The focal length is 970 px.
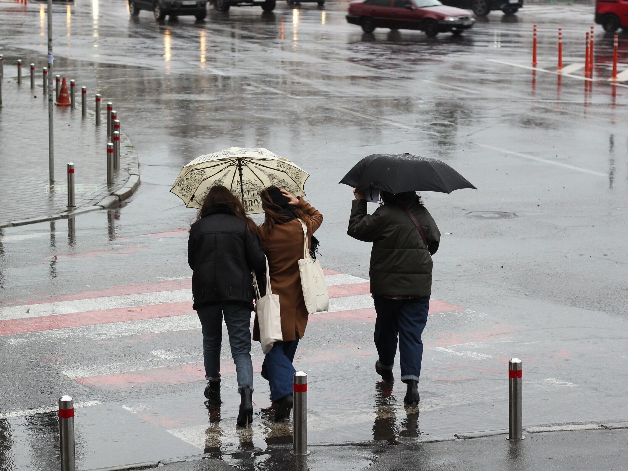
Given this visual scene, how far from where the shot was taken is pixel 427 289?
7258 mm

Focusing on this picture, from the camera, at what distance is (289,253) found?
6824 millimetres

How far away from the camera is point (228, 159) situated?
7145 mm

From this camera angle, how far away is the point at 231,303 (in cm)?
680

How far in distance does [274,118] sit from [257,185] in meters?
14.5

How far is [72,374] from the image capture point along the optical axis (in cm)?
770

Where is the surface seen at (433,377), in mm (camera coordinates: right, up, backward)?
(962, -1147, -7824)

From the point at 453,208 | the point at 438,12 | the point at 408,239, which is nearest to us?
the point at 408,239

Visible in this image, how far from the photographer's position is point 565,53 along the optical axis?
34875mm

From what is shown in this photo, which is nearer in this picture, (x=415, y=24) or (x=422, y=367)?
(x=422, y=367)

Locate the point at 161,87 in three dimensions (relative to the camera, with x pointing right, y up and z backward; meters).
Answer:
(-4.12, 3.99, -26.20)

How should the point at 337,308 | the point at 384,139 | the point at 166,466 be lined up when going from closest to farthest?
the point at 166,466 < the point at 337,308 < the point at 384,139

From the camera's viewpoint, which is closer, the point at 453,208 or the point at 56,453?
the point at 56,453

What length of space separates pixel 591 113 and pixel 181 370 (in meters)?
16.8

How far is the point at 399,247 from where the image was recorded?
23.8 ft

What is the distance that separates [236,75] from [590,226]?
17.4 meters

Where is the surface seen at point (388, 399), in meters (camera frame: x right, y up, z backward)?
(0.57, -1.25, -7.39)

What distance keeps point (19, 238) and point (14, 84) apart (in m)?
16.2

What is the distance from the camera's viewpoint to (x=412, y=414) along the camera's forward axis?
7066mm

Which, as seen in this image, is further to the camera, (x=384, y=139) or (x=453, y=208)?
(x=384, y=139)

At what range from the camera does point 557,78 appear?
28.5 meters

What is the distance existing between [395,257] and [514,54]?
28.6m

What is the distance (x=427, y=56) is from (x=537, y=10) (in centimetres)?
2636
